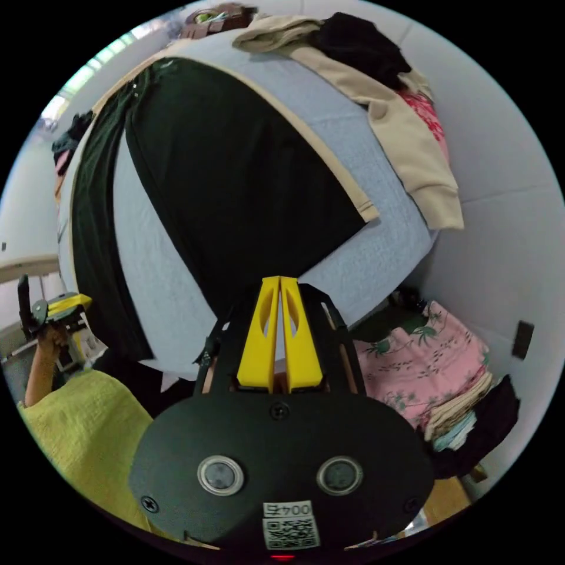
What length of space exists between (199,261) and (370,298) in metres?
0.313

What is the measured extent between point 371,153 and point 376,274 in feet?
0.813

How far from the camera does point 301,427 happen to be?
4.0cm

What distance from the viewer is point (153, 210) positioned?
9.93 inches

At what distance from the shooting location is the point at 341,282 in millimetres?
272

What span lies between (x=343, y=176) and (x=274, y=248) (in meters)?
0.176

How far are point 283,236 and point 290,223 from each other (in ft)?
0.077

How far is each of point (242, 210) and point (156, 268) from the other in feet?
0.677

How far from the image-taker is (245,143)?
0.234 meters

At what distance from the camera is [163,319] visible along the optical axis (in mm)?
286

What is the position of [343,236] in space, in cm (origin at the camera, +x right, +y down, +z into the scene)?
(10.0, -8.5, 25.7)

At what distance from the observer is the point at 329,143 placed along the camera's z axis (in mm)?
239

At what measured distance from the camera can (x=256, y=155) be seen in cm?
23.8

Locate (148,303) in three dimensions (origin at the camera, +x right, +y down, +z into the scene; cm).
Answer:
(-29.0, 3.6, 28.2)

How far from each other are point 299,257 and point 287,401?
23.4 centimetres

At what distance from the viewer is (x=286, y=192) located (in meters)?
0.248

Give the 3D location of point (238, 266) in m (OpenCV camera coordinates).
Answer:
(-0.075, -0.034, 0.266)

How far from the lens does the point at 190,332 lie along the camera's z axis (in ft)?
0.947
